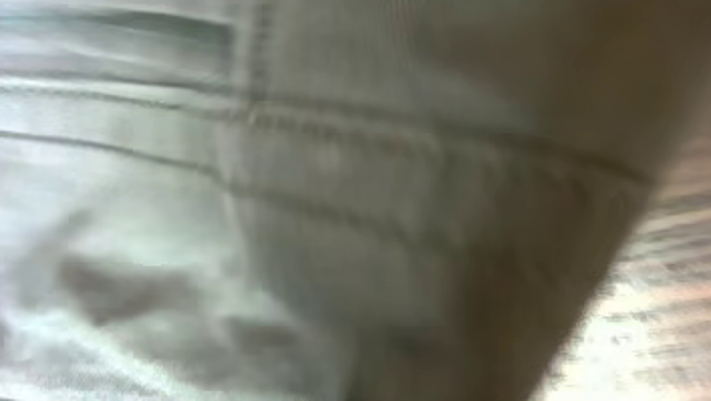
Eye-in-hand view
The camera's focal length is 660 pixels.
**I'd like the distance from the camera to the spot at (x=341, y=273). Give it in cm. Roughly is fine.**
12 cm.

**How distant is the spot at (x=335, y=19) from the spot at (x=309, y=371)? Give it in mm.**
The distance is about 67 mm.

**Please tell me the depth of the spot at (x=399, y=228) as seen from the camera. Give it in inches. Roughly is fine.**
It's 4 in away.

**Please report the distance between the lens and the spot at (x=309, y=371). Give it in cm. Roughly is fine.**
I'd say 13 cm.

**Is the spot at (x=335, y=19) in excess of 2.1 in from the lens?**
Yes.

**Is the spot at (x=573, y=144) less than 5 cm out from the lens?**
No.

